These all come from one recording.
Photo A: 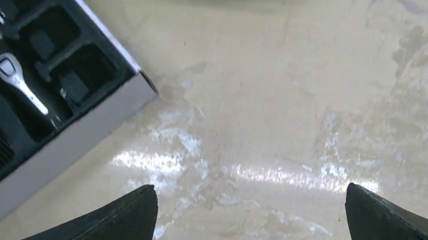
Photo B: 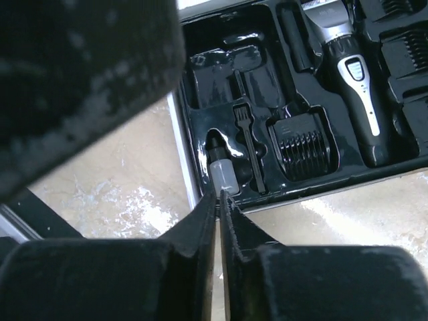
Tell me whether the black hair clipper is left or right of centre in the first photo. left
